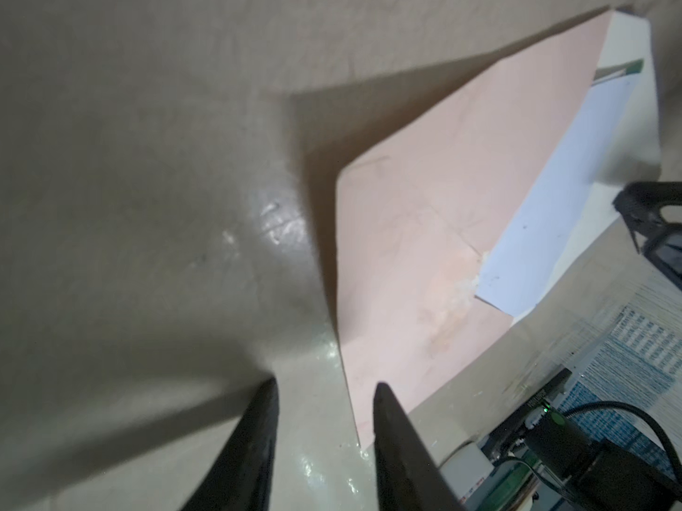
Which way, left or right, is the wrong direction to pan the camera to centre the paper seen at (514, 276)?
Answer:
left
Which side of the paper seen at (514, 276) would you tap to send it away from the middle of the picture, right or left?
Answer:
left
